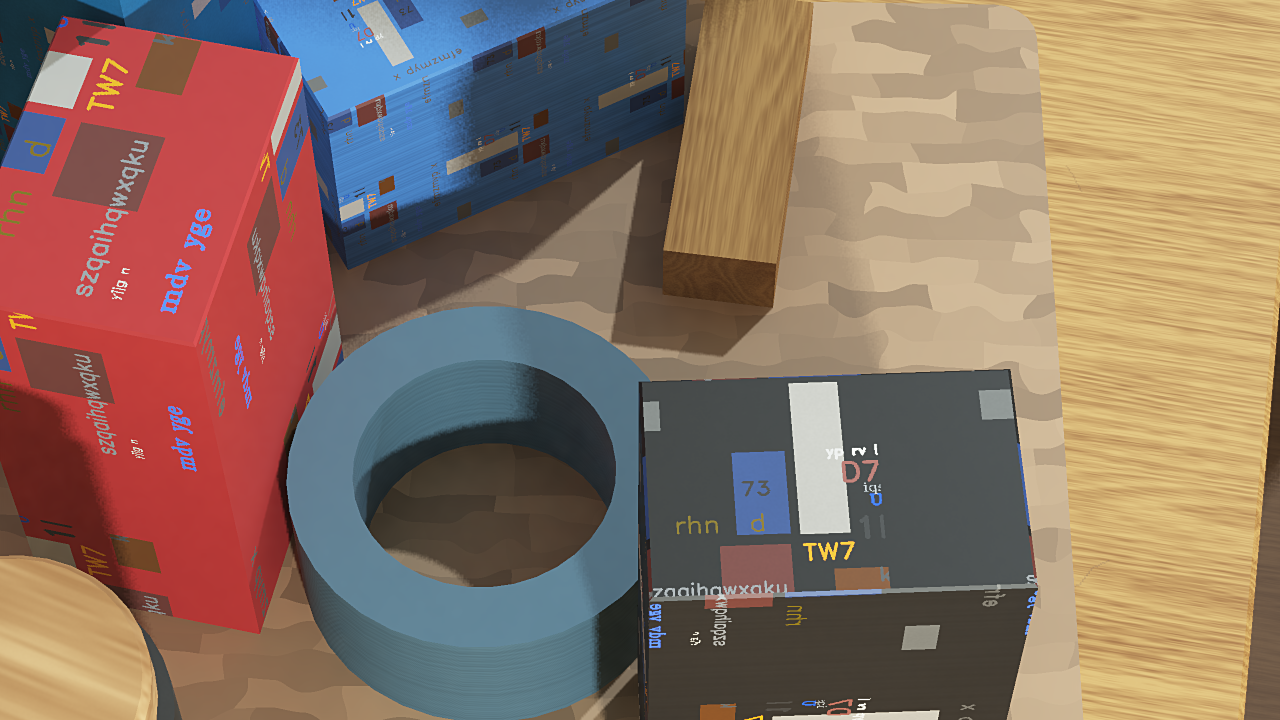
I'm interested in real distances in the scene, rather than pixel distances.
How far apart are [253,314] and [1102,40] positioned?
343 millimetres

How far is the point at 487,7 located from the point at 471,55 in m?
0.019

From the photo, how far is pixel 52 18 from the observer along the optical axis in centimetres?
84.5

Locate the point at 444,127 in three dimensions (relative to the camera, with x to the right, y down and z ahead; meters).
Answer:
(-0.060, -0.072, 0.935)

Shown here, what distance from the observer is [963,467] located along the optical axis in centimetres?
74.4

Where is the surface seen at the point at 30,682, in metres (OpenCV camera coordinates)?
(-0.145, 0.077, 0.723)

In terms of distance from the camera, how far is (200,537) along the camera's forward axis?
855 millimetres

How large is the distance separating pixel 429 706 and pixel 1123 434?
232mm

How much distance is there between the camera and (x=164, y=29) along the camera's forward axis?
2.784 feet

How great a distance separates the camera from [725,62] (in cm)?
98.4

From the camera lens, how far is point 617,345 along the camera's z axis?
0.955 meters

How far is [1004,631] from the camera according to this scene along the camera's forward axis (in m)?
0.746

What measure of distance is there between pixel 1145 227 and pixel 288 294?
0.957 feet

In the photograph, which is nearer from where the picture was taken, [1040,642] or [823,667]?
[823,667]

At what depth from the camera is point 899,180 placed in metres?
0.990

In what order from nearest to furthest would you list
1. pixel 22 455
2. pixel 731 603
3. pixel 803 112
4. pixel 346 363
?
pixel 731 603, pixel 22 455, pixel 346 363, pixel 803 112
